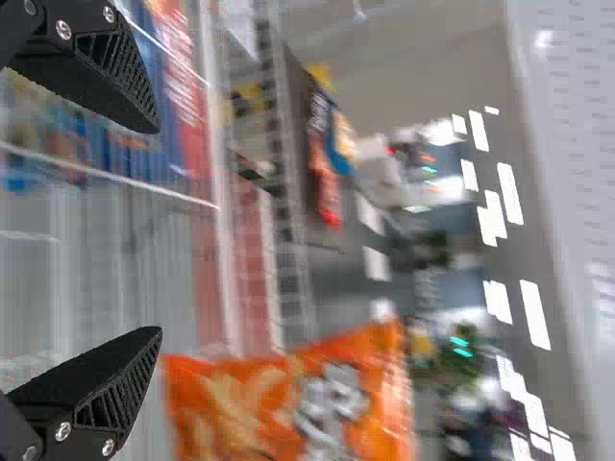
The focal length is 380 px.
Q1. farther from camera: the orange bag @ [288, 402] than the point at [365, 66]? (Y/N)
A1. N

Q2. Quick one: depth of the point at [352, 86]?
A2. 1.86m

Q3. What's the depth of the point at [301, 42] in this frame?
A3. 1.83m

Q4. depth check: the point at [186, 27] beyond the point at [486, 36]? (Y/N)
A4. N

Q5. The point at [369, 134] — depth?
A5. 2.42m

